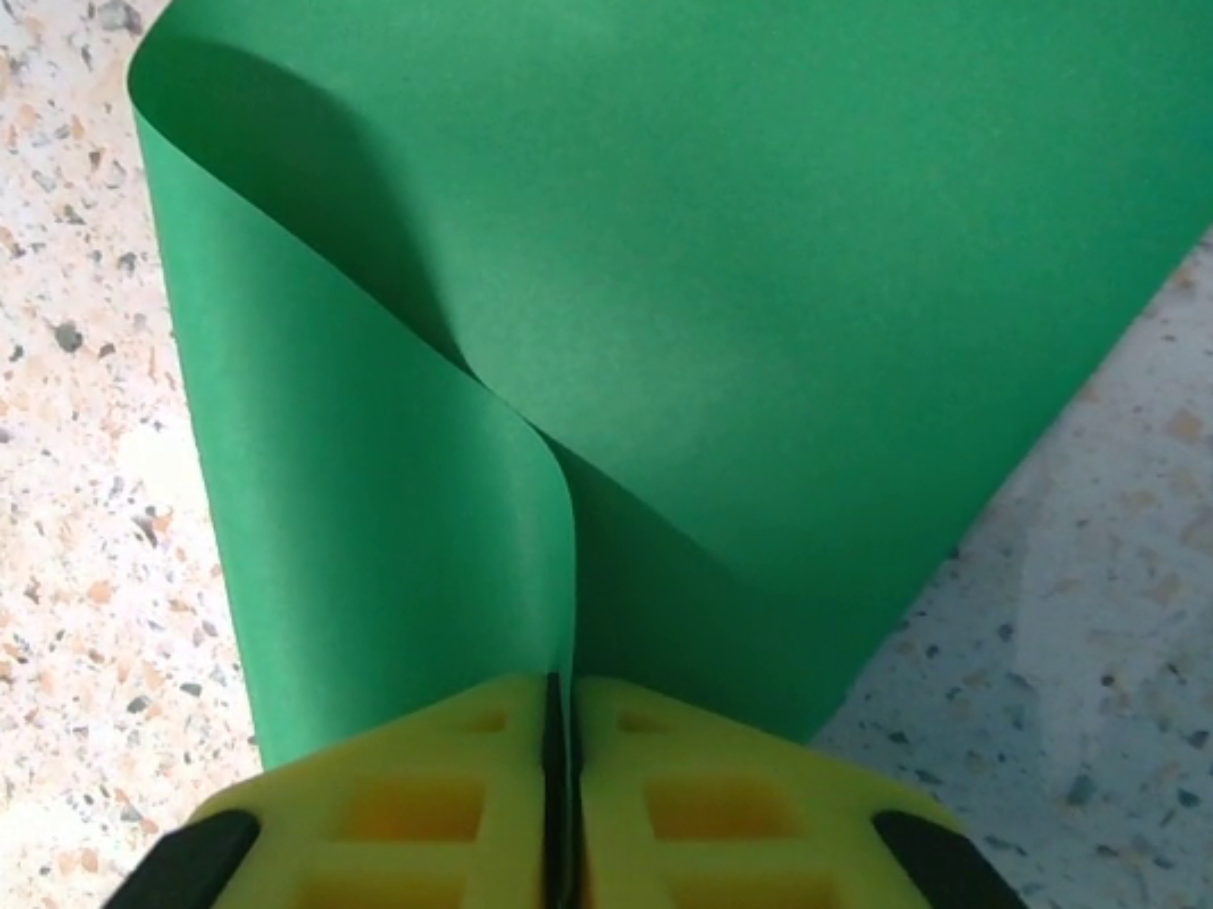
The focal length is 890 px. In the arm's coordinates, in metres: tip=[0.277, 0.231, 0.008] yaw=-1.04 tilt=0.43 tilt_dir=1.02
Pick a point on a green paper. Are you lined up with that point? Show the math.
Green paper: at (648, 232)
Spot straight below the gripper: (561, 719)
Offset right in the picture ≈ 0.010 m
Offset up in the picture ≈ 0.050 m
Picture right, in the arm's axes = (cos(yaw), sin(yaw)) = (cos(-1.04), sin(-1.04)) = (0.506, -0.862)
Picture up, in the arm's axes = (-sin(yaw), cos(yaw)) = (0.862, 0.506)
Move = offset right × picture right + offset up × picture up = 0.010 × (0.506, -0.862) + 0.050 × (0.862, 0.506) = (0.048, 0.017) m
Goal = tip + move = (0.277, 0.231) + (0.048, 0.017) = (0.325, 0.248) m
Distance to move = √(0.048² + 0.017²) = 0.051 m
Lined up (within 0.02 m)? 0.051 ≥ 0.02, so no
